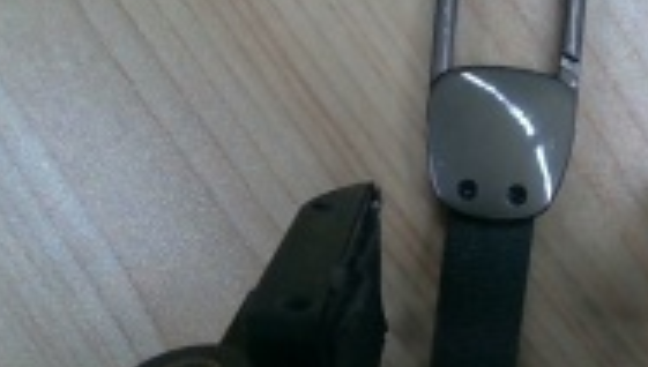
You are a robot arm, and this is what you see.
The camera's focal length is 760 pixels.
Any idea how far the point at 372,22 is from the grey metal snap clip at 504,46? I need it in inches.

Just about 0.8 inches.

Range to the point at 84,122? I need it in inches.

Around 4.9 inches.

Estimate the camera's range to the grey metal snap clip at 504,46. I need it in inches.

Roughly 4.3 inches.

